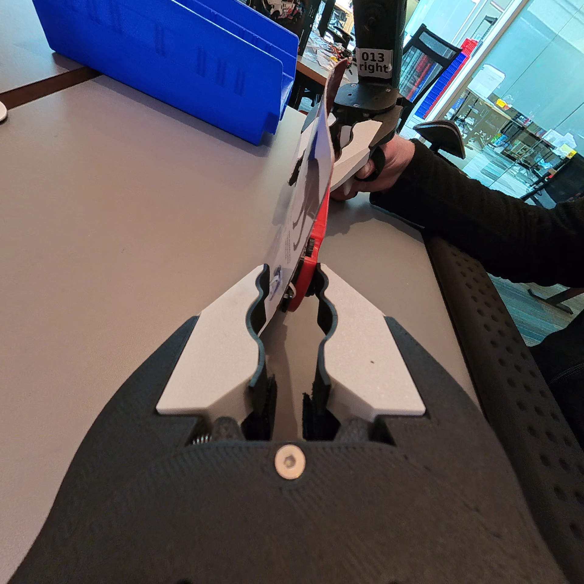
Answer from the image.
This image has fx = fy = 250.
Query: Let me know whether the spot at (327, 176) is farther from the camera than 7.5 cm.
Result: Yes
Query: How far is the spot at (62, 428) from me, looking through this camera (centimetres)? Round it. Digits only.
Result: 12
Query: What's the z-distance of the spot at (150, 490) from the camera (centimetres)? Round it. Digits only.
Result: 5
